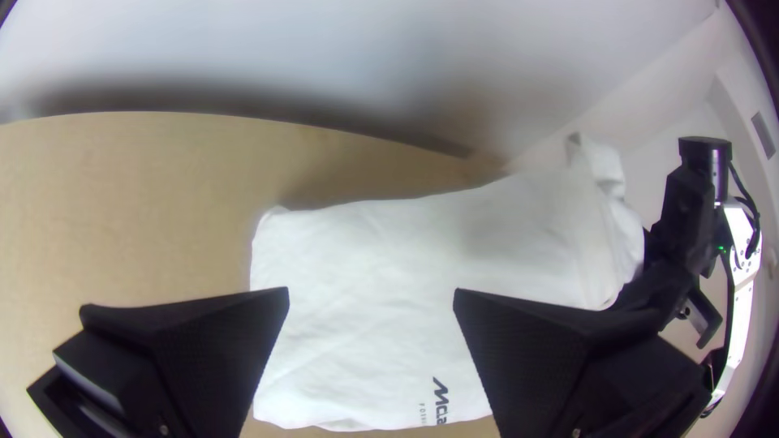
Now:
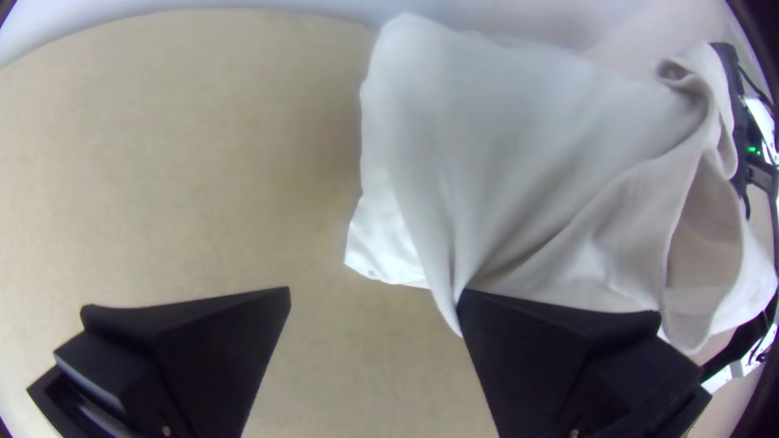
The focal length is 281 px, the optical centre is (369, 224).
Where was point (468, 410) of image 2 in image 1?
[429, 426]
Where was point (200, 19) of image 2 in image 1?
[250, 131]
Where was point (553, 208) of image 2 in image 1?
hidden
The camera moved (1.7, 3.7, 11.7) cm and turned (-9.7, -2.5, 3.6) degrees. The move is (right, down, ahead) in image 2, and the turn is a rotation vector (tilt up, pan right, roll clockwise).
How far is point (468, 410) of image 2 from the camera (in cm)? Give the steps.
Match in image 1: (429, 426)
Lens distortion: too large to triangulate
Estimated depth ≈ 18.1 cm
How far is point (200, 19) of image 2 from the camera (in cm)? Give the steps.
Match in image 1: (250, 131)
Lens distortion: too large to triangulate
Estimated depth ≈ 17.1 cm
